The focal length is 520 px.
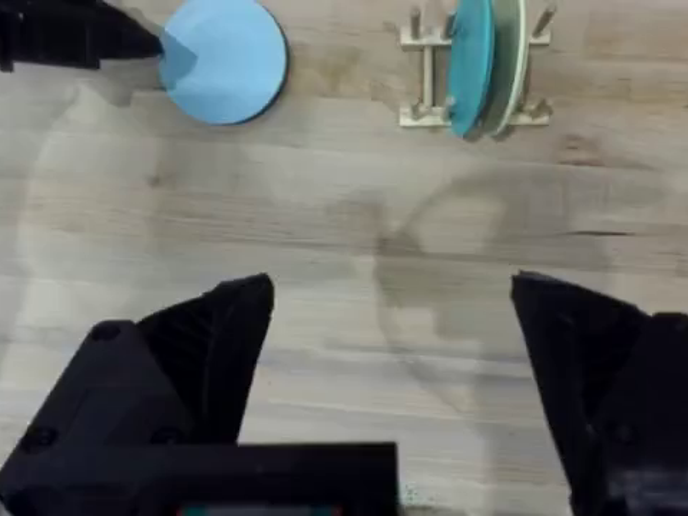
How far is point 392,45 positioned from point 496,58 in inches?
5.16

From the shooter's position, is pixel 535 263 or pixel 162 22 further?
pixel 162 22

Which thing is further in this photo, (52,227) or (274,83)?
(52,227)

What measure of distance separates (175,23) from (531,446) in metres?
0.496

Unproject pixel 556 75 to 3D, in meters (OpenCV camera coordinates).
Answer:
(0.184, -0.159, 0.437)

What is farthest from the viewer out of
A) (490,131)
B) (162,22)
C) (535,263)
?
(162,22)

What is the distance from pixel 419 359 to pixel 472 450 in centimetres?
9.7

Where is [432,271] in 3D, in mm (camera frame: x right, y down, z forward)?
(79, 12, 466)

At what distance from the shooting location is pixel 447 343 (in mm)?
469

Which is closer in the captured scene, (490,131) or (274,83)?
(490,131)

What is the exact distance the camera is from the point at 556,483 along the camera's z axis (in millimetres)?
464

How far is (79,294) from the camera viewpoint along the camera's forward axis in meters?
0.516

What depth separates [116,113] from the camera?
19.59 inches

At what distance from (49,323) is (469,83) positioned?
1.445ft

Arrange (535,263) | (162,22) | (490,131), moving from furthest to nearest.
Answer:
(162,22), (535,263), (490,131)

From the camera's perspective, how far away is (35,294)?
0.523 meters

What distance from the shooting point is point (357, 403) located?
19.10 inches

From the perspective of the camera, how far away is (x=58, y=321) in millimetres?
521

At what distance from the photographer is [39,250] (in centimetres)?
51.9

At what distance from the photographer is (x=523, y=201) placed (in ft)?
1.475

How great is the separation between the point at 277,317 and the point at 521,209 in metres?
0.240

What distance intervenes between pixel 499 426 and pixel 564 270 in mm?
153

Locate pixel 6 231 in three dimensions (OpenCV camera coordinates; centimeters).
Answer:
(-31.6, -2.5, 52.2)
